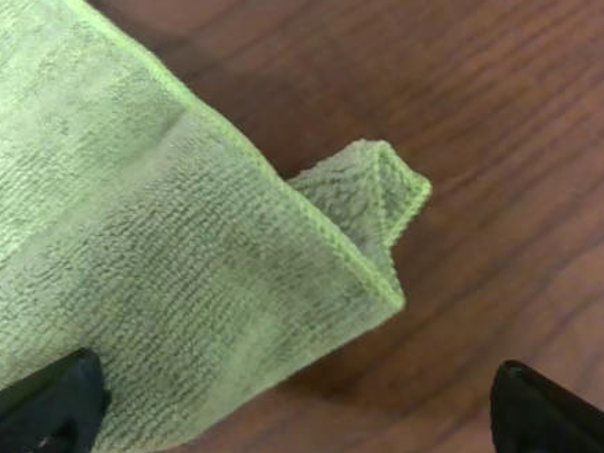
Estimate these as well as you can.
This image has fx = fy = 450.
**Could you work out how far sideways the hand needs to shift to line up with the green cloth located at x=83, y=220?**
Left by 2.1 inches

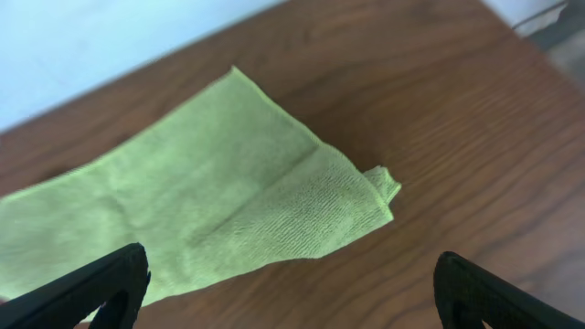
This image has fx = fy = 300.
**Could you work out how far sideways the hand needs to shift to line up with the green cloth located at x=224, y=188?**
Left by 2.1 inches

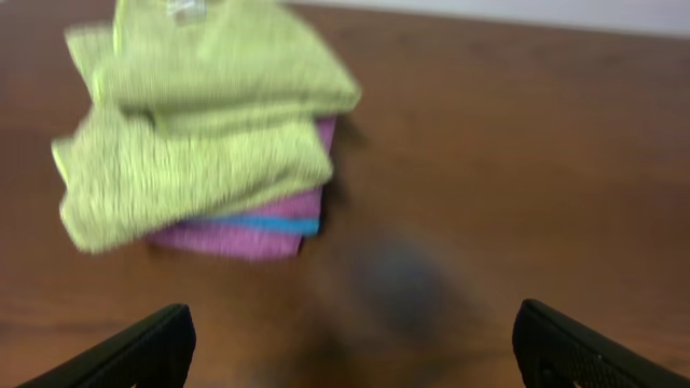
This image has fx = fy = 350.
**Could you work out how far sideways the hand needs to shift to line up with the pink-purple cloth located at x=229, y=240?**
Left by 3.7 inches

